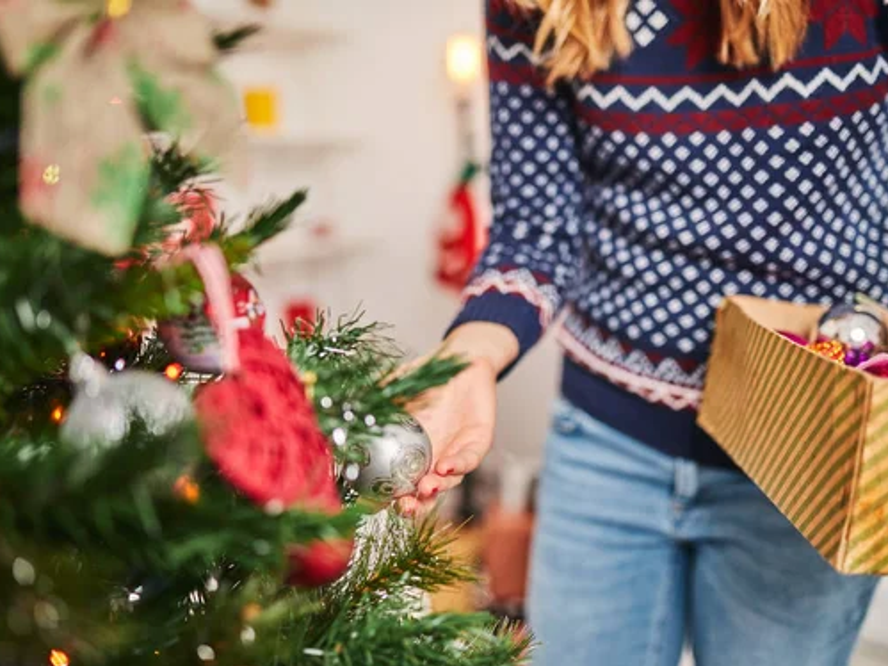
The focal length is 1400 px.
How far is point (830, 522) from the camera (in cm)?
92.7
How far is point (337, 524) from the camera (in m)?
0.648
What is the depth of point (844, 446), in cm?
90.2
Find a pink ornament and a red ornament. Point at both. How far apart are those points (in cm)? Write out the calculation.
Pink ornament: pixel (201, 330), depth ≈ 77.2 cm
Red ornament: pixel (267, 431), depth ≈ 66.2 cm
Gap in the image plane ≈ 7.2 cm
Depth gap = 77.2 - 66.2 = 11.0 cm
Total distance = √(gap in the image plane² + depth gap²) = √(7.2² + 11.0²) = 13.1 cm
